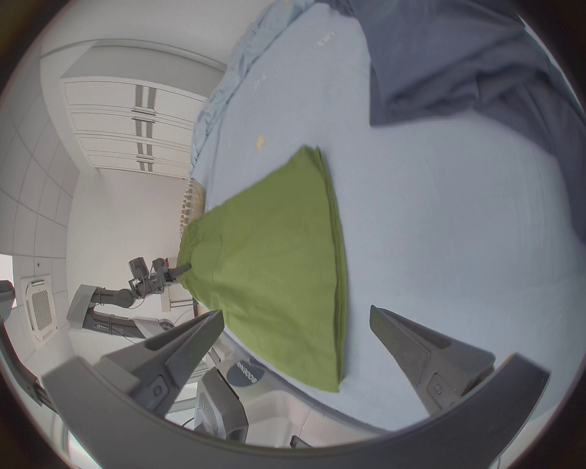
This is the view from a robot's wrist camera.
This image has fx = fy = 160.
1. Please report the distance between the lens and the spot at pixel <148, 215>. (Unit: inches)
89.5 in
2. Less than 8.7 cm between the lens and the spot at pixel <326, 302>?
no
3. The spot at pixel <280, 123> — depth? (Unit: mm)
236 mm
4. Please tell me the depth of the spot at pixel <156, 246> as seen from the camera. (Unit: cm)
259.4 cm
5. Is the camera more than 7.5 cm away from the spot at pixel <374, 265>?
yes
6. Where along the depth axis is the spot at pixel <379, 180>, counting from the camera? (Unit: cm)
12.3 cm
